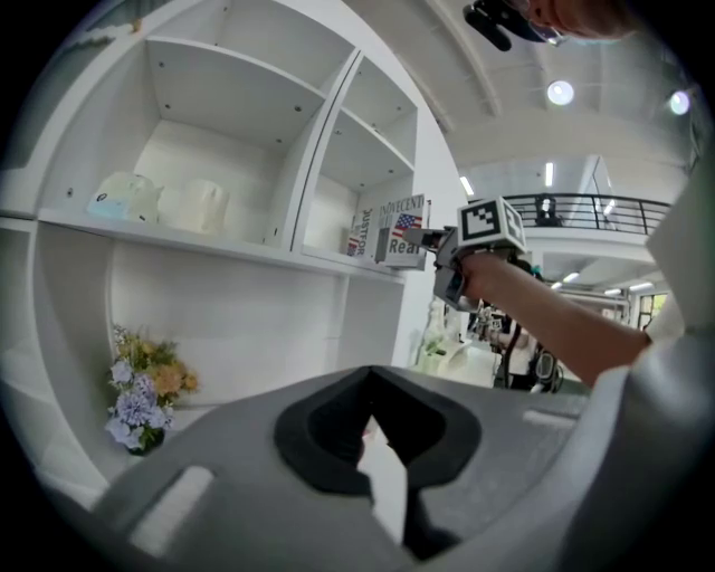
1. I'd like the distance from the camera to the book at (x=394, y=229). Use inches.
14.9 in.
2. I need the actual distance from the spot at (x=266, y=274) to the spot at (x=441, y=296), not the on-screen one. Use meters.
0.418 m.
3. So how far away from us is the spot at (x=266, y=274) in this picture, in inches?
16.4 in.
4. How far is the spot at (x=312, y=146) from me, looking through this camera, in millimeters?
225 mm.
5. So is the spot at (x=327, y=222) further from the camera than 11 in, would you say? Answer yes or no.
Yes.
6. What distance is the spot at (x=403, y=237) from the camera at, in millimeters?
320 mm.
